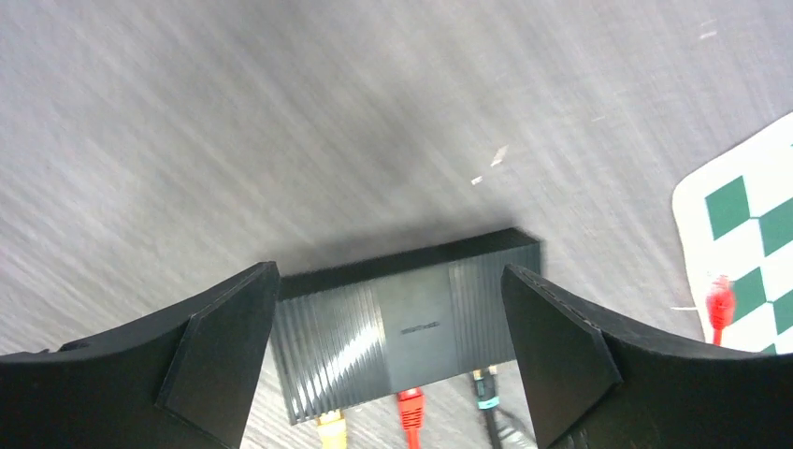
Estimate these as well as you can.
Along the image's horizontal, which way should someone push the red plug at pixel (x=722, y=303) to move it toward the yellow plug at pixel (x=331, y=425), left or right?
left
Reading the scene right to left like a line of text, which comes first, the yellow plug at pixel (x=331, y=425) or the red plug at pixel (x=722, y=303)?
the red plug
